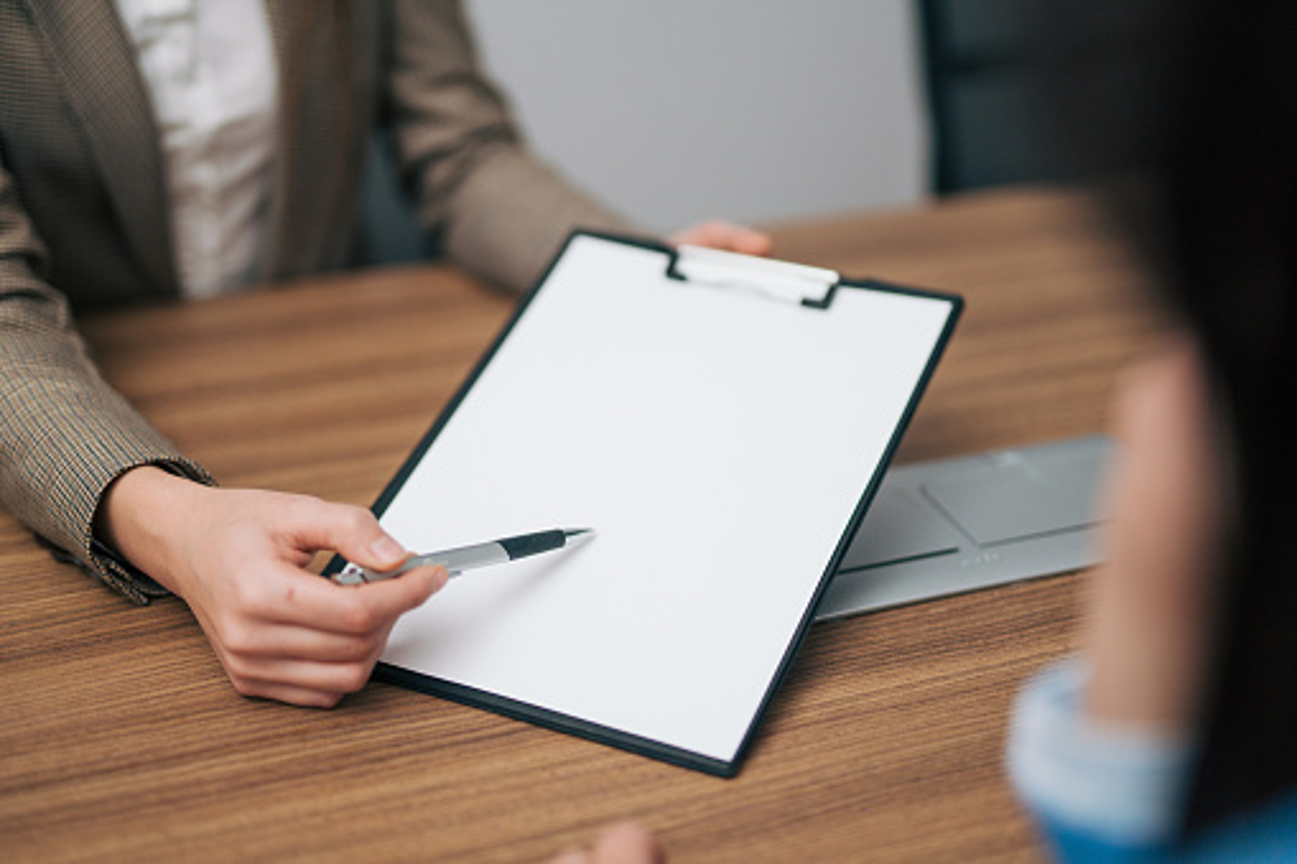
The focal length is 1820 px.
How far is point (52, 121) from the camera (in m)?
1.173
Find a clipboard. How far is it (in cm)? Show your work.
Pixel: (663, 482)
Endpoints: (465, 702), (842, 284)
Size in the image = √((842 - 465)² + (702 - 284)²) = 563 px
Real size ≈ 27.7 cm
Distance from the camera = focal length × real size / size in the image = 1820 × 27.7 / 563 = 89.5 cm
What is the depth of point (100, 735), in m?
0.814
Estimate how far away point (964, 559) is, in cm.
93.0
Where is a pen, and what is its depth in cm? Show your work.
Pixel: (477, 554)
Endpoints: (335, 579), (592, 533)
Size in the image = √((592 - 335)² + (579 - 533)²) = 261 px
Real size ≈ 12.2 cm
Distance from the camera = focal length × real size / size in the image = 1820 × 12.2 / 261 = 85.1 cm
